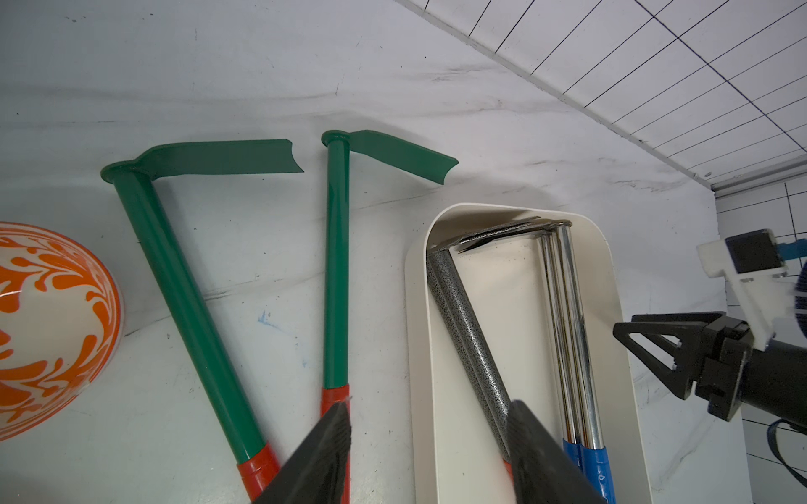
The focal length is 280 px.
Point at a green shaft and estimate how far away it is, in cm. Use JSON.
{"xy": [133, 184], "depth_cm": 21.2}
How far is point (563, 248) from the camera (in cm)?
35.3
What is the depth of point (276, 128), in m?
0.29
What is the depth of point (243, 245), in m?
0.26
